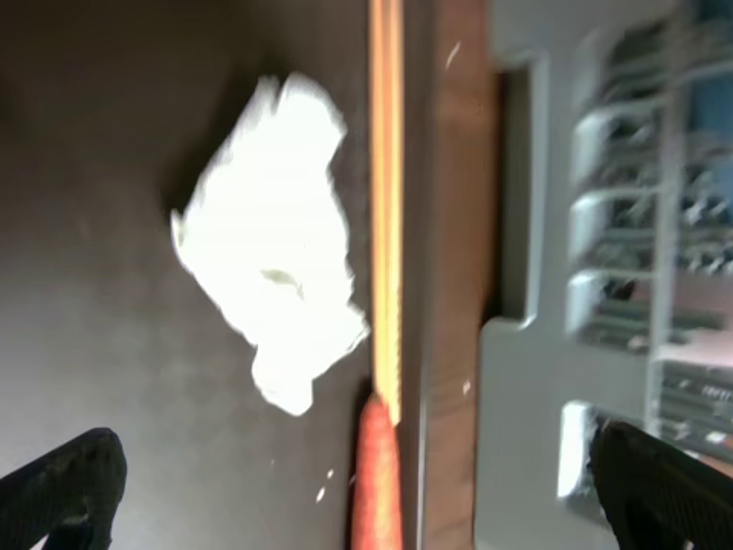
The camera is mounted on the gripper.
From where the picture was taken, the spot at pixel (478, 358) is about 312 mm away.
Checking the spot at pixel (121, 101) against the spot at pixel (533, 271), the one with less depth is the spot at pixel (121, 101).
When the spot at pixel (333, 489) and the spot at pixel (188, 199) are compared by camera distance, the farther is the spot at pixel (333, 489).
Depth-wise, the spot at pixel (691, 254) exceeds the spot at pixel (84, 297) by 189 mm.
